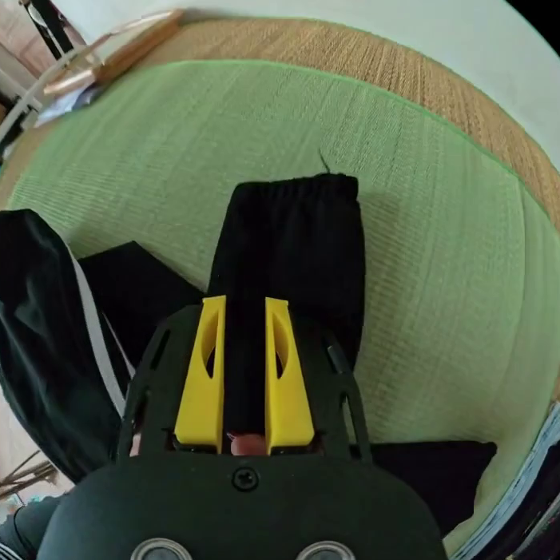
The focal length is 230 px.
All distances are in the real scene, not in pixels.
Operator: From the spot at (327, 113), how far is the spot at (267, 174)? Round it.
Robot: 15 cm
Operator: The spot at (369, 311) and the spot at (364, 354): distance? Round it.
Robot: 4 cm
Operator: From where the camera stands, is the spot at (327, 113) or the spot at (445, 235) closer?
Robot: the spot at (445, 235)
Operator: Distance from camera to the spot at (403, 438): does it exceed 10 cm? Answer yes or no.
Robot: yes
Operator: I want to know how far the spot at (422, 438) is from the camera. Round it.
Robot: 19 cm
Operator: What is the depth value of the spot at (364, 354)? Round it.
Robot: 21 cm
Operator: Figure out whether the spot at (369, 311) or the spot at (267, 174) is nearer the camera.
Robot: the spot at (369, 311)
